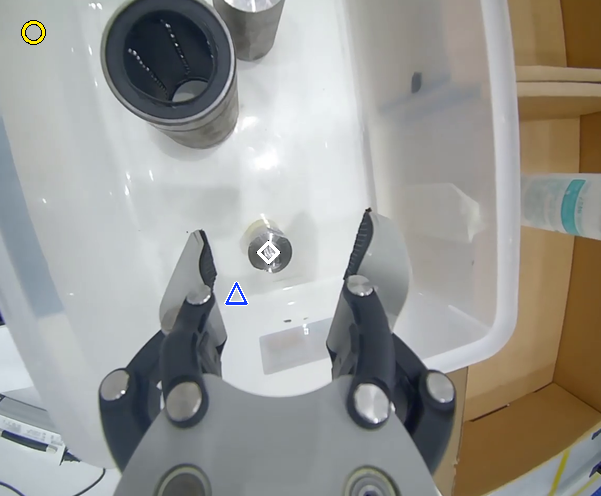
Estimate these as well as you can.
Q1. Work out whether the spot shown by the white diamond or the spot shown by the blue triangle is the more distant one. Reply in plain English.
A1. When the spot shown by the white diamond and the spot shown by the blue triangle are compared by camera distance, the farther is the spot shown by the blue triangle.

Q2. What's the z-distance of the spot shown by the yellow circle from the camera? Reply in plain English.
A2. From where the picture was taken, the spot shown by the yellow circle is about 11.6 centimeters away.

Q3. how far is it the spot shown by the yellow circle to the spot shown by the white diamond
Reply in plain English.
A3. The Euclidean distance from the spot shown by the yellow circle to the spot shown by the white diamond measures 19.3 centimeters.

